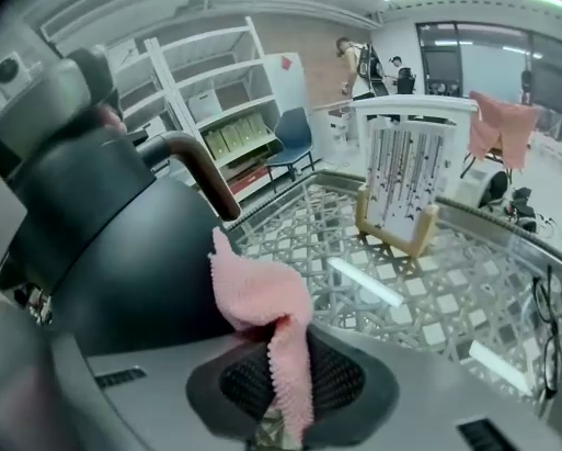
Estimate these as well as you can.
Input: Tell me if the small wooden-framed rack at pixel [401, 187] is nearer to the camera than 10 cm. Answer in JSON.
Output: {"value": false}
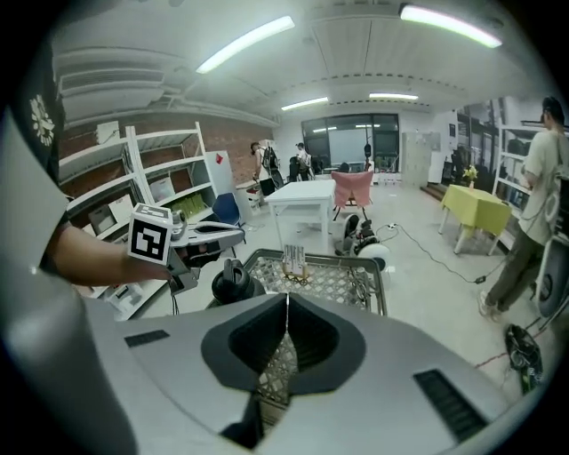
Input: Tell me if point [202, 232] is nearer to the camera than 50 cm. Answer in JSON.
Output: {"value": true}
